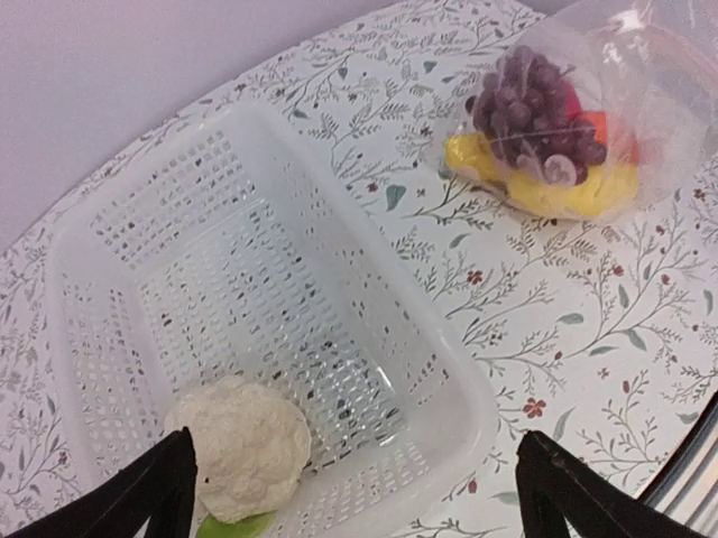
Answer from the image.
Relative to the end effector, the cauliflower falls on the left.
The distance between the lens and the white basket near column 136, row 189 is 12.5 inches.
Measured from the fingertips, the dark grapes are 10.8 inches away.
The end effector points straight at the white basket after shifting 8.2 inches left and 0.6 inches up.
Measured from the camera, the cauliflower is 8.6 inches away.
